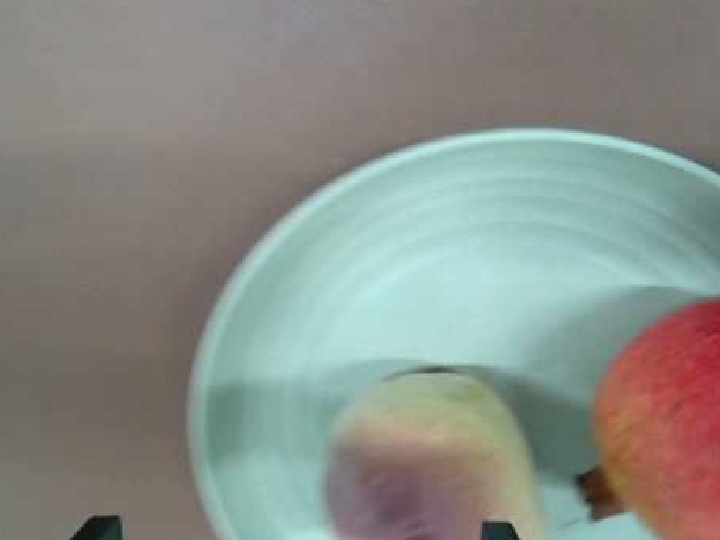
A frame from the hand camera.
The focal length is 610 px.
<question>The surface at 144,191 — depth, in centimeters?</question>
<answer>23.0</answer>
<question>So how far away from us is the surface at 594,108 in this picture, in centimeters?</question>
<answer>19.8</answer>
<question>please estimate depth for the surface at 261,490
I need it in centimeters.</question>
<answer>23.9</answer>
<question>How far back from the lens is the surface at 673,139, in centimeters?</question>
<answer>19.6</answer>
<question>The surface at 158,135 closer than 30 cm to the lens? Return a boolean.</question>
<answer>True</answer>
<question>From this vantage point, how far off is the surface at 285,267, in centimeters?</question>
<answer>21.5</answer>
